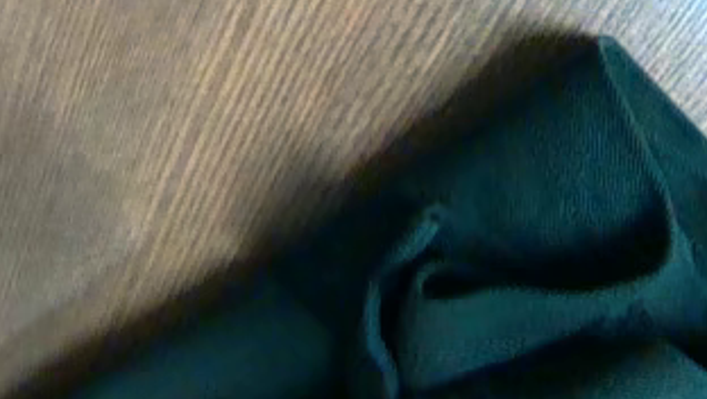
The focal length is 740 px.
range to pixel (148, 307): 21.1 centimeters
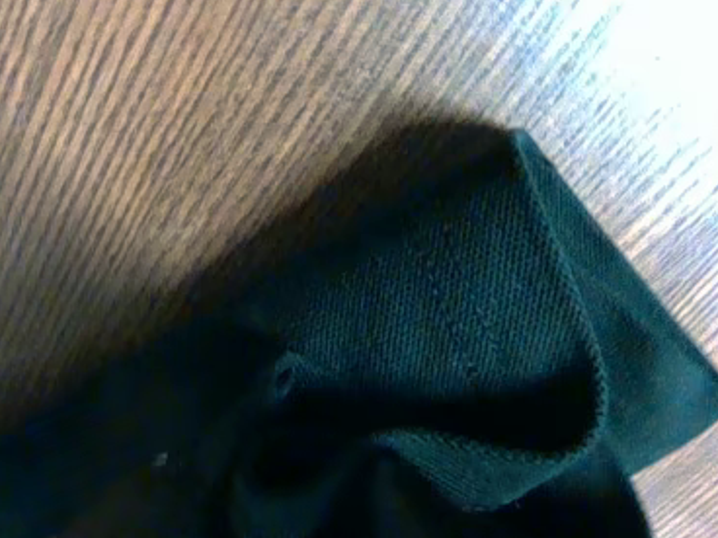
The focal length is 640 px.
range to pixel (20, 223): 11.3 centimeters
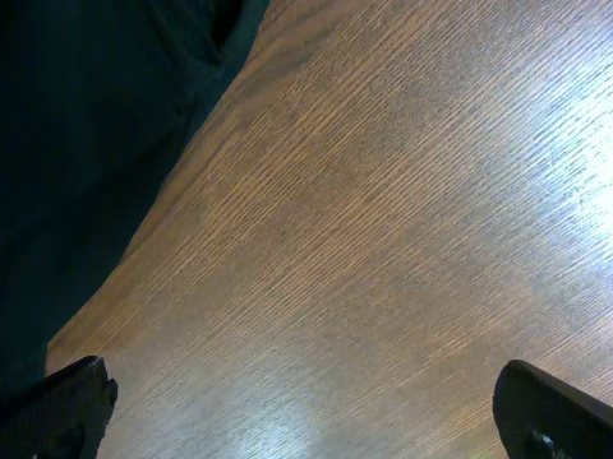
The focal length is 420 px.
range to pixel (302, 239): 23.7 centimeters
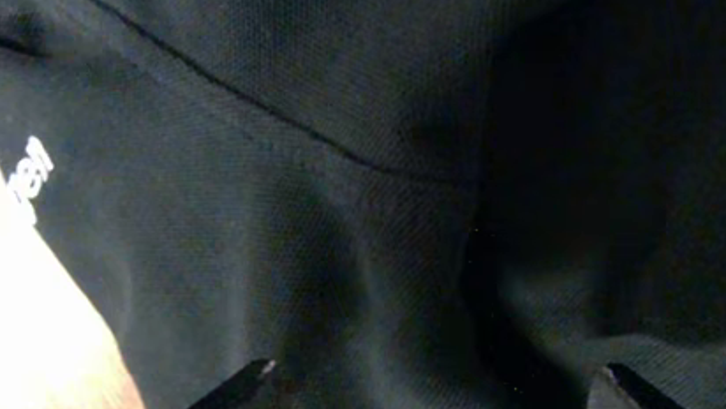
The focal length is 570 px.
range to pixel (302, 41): 10.4 centimeters
